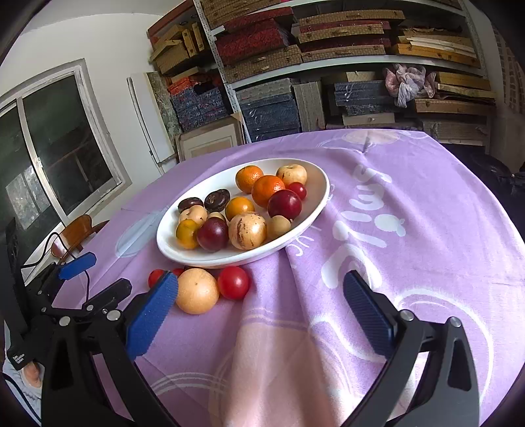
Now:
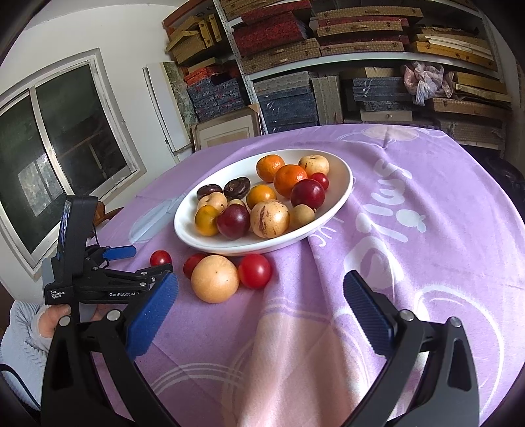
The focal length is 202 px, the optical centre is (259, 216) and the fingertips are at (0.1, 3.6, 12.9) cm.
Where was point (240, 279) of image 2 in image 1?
[220, 291]
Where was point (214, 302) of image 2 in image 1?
[196, 313]
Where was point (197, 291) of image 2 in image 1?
[179, 304]
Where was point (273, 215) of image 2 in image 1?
[250, 228]
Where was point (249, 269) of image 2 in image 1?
[227, 281]
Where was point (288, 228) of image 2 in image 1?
[265, 239]
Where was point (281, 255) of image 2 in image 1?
[258, 266]
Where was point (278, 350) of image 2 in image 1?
[258, 358]
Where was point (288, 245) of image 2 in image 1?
[265, 256]
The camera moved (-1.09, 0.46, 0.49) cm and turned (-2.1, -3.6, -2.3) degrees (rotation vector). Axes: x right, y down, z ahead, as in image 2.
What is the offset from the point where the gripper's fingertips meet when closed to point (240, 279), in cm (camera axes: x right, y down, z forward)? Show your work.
Same point in image 1: (220, 291)
Lens distortion: small
Without the rotation = (220, 291) rotated by (2.1, 3.6, 2.3) degrees = (231, 281)
Parallax in x = 231 - 240 = -9 px, too small to triangulate
Estimated depth ≈ 19.5 cm
Right of the camera ≈ -1.9 cm
Down from the camera ≈ 6.3 cm
Offset = (right, down, depth) - fingertips = (-1.9, 6.3, 19.5) - (0.1, 3.6, 12.9) = (-2.0, 2.7, 6.6) cm
Between the fingers? no
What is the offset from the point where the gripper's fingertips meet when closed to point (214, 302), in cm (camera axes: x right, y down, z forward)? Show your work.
Same point in image 1: (196, 313)
Lens distortion: too large to triangulate
Estimated depth ≈ 17.4 cm
Right of the camera ≈ -4.2 cm
Down from the camera ≈ 8.0 cm
Offset = (right, down, depth) - fingertips = (-4.2, 8.0, 17.4) - (0.1, 3.6, 12.9) = (-4.3, 4.4, 4.5) cm
Between the fingers? no
